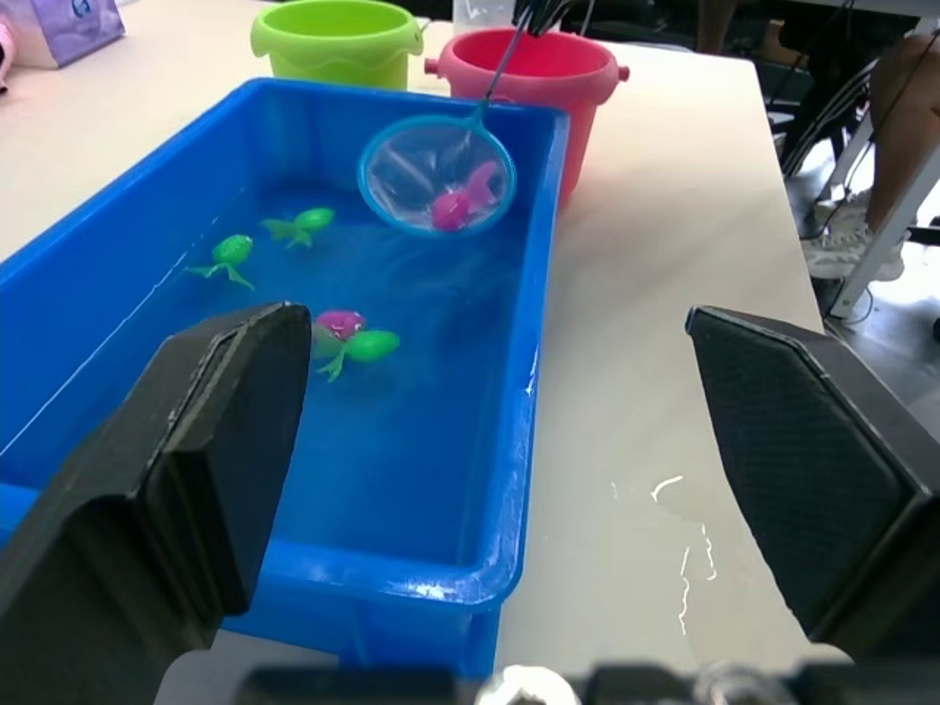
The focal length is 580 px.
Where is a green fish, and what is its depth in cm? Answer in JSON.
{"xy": [315, 219], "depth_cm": 31.7}
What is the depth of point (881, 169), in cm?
115.7
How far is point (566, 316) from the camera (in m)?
0.291
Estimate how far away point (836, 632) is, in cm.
6.4
